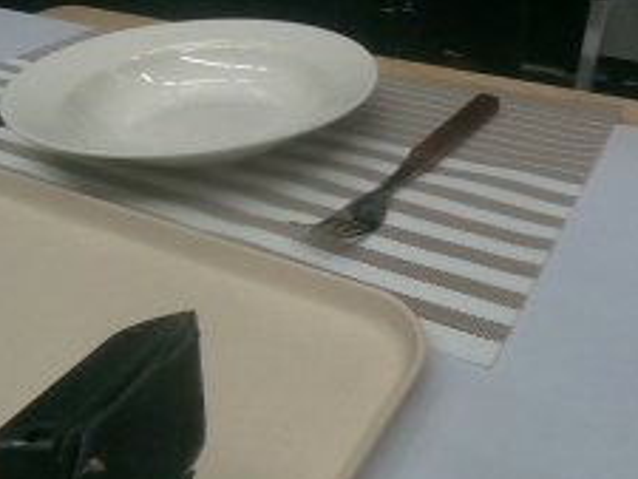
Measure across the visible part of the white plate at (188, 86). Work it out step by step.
True size ≈ 20.6 cm
Opposite edges: (7, 90), (372, 90)
Apparent size = 372 − 7 = 365 px
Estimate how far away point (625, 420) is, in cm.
21.2
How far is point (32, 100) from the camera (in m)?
0.34
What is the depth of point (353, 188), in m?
0.33
